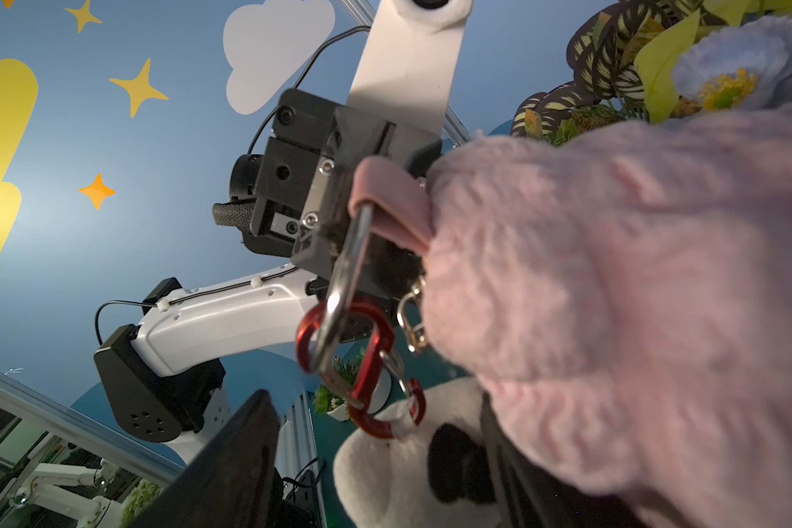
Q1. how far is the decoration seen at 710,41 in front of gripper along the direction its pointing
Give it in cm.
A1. 14.1

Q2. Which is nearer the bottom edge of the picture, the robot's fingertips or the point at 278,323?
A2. the robot's fingertips

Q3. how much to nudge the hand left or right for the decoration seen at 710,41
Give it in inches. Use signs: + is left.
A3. -7.2

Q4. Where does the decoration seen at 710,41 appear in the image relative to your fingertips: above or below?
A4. above

